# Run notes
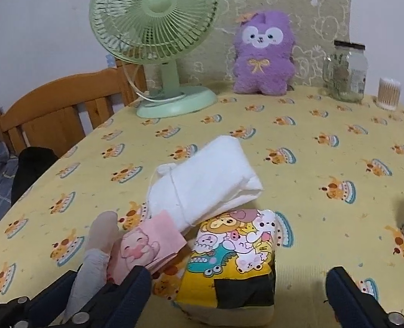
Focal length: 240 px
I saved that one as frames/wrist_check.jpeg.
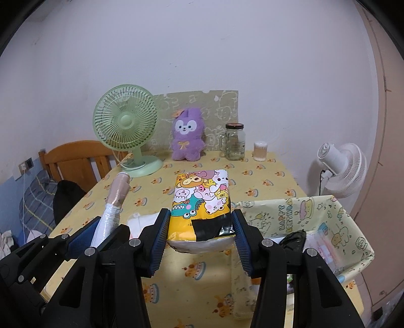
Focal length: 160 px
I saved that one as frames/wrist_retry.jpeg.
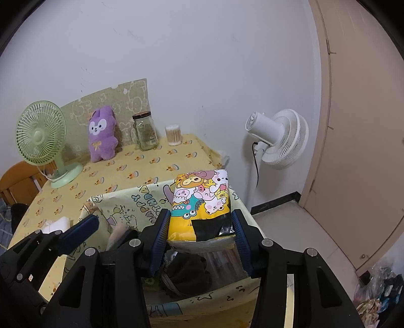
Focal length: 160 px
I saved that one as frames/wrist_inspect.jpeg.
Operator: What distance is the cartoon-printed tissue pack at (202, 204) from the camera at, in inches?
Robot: 4.7 inches
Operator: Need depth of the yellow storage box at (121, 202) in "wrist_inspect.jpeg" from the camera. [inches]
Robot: 7.4 inches
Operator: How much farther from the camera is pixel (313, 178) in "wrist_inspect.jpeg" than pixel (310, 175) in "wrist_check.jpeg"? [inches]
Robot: 29.5 inches
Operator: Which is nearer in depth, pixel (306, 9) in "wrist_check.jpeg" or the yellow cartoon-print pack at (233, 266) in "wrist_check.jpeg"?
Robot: the yellow cartoon-print pack at (233, 266) in "wrist_check.jpeg"
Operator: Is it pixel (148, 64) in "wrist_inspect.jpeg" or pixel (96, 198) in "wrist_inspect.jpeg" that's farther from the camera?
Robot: pixel (148, 64) in "wrist_inspect.jpeg"
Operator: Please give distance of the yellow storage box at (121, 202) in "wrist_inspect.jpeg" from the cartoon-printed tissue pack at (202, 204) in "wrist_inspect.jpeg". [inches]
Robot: 5.0 inches
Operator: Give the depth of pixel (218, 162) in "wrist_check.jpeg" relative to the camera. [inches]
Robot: 6.6 inches
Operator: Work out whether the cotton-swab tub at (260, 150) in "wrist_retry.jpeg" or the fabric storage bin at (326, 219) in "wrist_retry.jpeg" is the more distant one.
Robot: the cotton-swab tub
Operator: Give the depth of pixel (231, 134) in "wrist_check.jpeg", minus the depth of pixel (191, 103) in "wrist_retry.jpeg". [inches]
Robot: -12.0 inches
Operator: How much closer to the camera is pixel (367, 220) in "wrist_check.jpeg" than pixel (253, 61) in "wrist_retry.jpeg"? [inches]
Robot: 14.2 inches
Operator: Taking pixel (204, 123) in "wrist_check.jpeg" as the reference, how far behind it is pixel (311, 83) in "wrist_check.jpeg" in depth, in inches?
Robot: 6.9 inches
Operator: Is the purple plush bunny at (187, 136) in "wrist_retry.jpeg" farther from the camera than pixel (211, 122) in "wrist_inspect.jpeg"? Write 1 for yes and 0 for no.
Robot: 0
